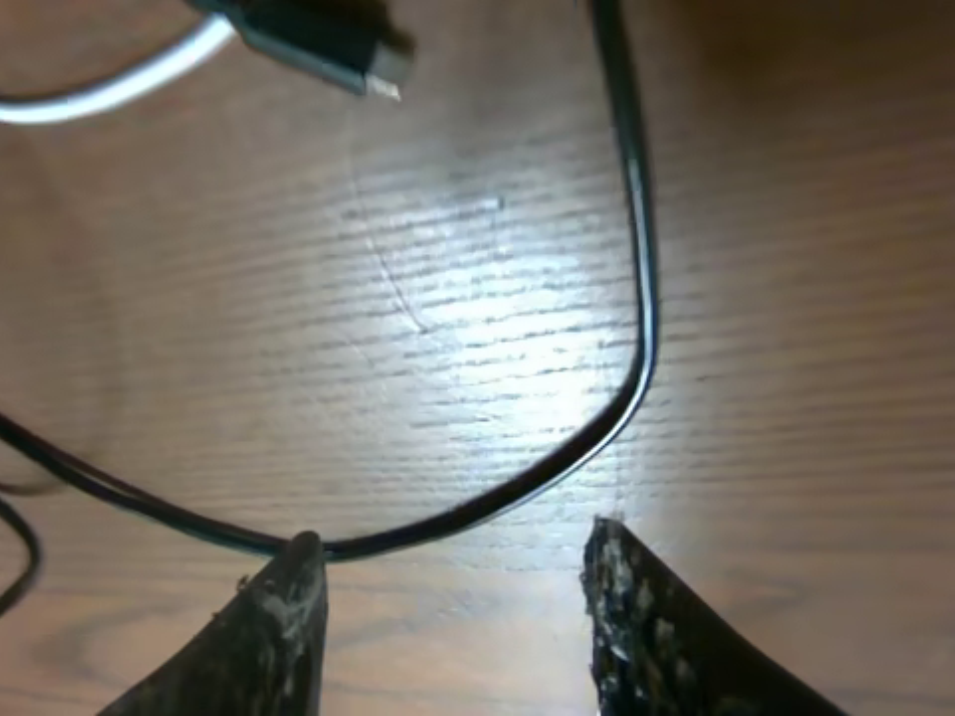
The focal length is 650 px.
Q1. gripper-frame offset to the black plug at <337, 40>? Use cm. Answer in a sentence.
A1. Reaching the black plug at <337, 40> means the fingers travel 1.8 cm left, 7.4 cm up and 4.7 cm forward.

